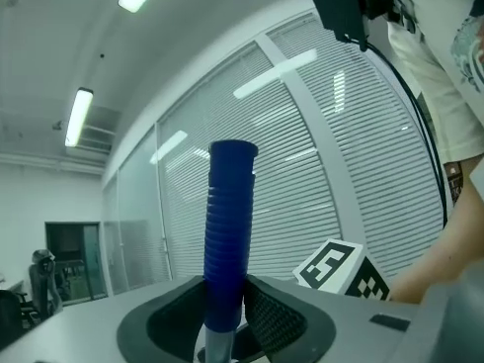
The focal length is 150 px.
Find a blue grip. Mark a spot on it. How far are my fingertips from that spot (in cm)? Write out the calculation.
Where the fingertips would meet: at (232, 271), depth ≈ 11.0 cm
Blue grip: at (231, 178), depth ≈ 7.9 cm
Ahead = object depth - fingertip depth = 7.9 - 11.0 = -3.1 cm
Right of the fingertips ≈ -0.3 cm
Down from the fingertips ≈ -6.7 cm
Distance = sqrt(ahead^2 + right^2 + down^2) = sqrt((-3.1)^2 + (-0.3)^2 + (-6.7)^2) = 7.4 cm
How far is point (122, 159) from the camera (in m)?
2.001
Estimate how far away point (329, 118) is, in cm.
54.7
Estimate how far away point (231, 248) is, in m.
0.082
